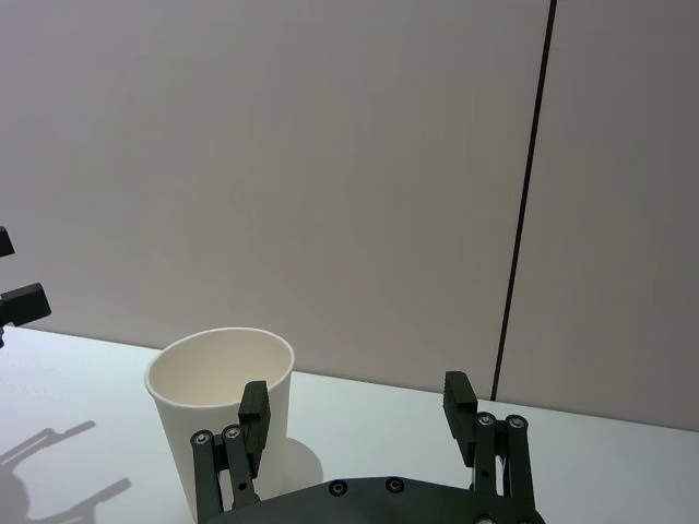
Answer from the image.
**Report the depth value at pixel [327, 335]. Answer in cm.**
About 43.3 cm.

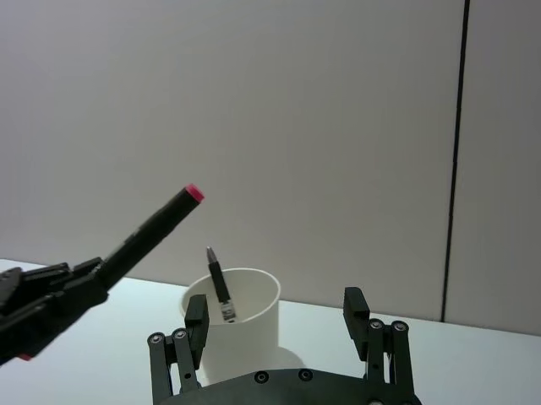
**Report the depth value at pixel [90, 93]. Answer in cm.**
About 46.4 cm.

